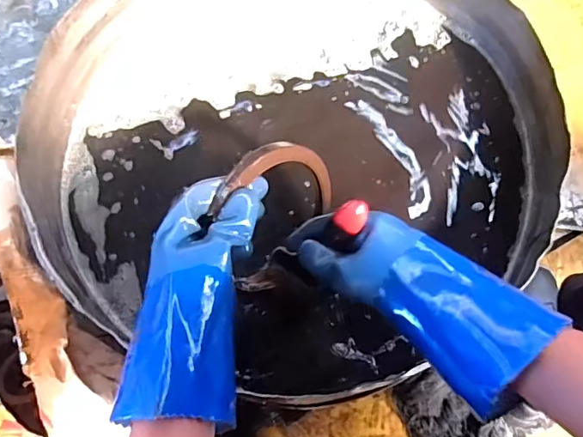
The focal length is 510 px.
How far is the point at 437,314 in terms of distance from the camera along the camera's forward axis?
1.154ft

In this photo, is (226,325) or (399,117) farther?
(399,117)

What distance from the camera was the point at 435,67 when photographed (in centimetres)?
64.8

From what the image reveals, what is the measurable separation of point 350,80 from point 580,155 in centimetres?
52.7

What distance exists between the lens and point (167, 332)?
1.140 ft

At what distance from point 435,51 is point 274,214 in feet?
1.00

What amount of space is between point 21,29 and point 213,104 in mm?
554

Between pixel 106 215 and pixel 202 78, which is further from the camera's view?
pixel 202 78

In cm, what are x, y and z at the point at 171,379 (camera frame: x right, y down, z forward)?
(-7.8, 10.5, 32.6)

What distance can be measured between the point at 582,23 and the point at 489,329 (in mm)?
923

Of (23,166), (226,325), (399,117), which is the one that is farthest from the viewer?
(399,117)

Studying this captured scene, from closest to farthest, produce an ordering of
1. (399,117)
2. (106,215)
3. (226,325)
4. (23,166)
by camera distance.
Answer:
(226,325), (23,166), (106,215), (399,117)

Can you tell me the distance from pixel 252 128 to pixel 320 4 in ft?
0.66

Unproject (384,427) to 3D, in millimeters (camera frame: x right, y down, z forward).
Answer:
(144, 324, 762)

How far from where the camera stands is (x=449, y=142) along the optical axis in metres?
0.61

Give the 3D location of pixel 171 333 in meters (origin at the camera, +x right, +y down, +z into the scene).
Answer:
(-0.083, 0.080, 0.348)

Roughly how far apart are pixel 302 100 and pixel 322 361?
1.015 ft

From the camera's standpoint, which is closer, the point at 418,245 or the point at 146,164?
the point at 418,245

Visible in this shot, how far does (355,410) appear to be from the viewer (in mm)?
765

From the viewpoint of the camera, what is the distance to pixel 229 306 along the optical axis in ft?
1.27

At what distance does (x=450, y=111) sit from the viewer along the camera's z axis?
2.053 feet

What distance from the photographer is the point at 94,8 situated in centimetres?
57.5

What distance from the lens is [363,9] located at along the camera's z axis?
67.8 centimetres
